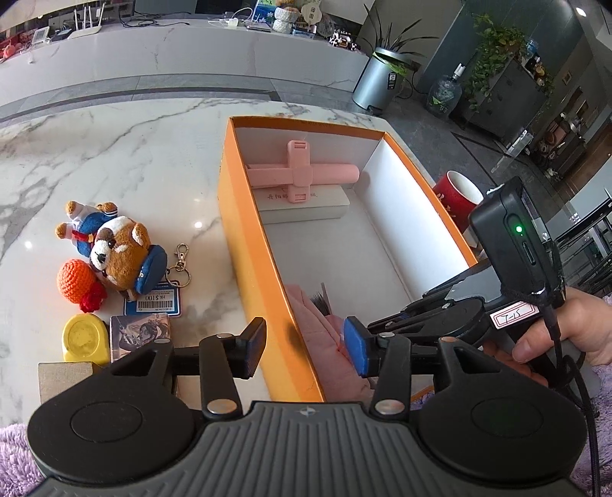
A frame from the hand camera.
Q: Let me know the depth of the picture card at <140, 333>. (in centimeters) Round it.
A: 21
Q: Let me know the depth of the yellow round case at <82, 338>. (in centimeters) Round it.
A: 19
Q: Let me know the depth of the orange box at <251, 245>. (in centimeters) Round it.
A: 22
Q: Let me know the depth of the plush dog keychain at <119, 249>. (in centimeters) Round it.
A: 21
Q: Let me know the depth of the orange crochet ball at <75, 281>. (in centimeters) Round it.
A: 19
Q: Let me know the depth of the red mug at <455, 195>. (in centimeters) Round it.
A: 39
